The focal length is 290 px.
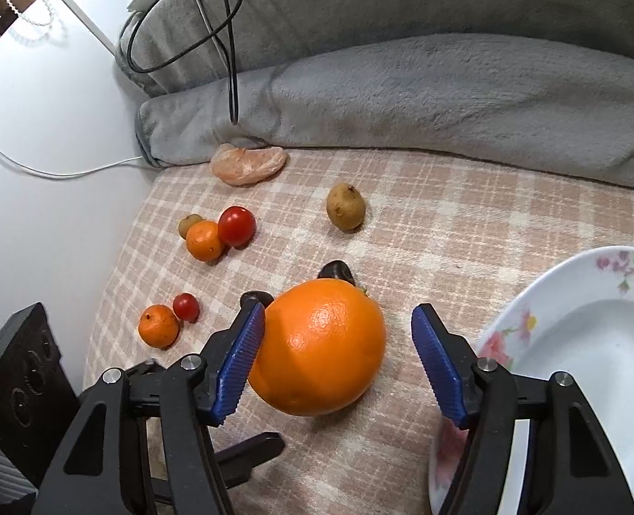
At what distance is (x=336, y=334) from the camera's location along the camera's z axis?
0.388 feet

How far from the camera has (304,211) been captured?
222 mm

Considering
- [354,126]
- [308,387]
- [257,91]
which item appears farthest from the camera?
[257,91]

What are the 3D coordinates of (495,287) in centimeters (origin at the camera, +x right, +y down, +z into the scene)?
(10.0, 1.9, 13.8)

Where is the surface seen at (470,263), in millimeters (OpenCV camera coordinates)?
(90, 5, 150)

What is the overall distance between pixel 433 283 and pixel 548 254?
0.247 feet

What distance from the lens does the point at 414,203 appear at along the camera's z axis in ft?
0.595

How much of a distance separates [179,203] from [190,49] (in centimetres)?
19.6

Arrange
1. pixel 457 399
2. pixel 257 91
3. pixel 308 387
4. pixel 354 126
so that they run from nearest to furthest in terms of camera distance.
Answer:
pixel 457 399 < pixel 308 387 < pixel 354 126 < pixel 257 91

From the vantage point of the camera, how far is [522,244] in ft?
0.451

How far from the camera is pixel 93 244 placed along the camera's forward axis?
1.112ft

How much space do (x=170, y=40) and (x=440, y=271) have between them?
361 mm

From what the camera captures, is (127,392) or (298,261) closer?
(127,392)

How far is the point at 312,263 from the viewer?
201 millimetres

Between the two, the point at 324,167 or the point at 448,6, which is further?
the point at 324,167

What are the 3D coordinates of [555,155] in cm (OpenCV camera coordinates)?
(15.3, -6.2, 12.7)

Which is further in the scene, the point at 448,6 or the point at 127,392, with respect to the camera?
the point at 448,6

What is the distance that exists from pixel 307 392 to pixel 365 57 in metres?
0.210

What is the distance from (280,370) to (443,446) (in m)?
0.078

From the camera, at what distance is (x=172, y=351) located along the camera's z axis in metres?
0.228

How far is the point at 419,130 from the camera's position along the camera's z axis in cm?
17.1

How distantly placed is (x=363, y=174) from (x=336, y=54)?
10.0cm

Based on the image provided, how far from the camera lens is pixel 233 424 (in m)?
0.175
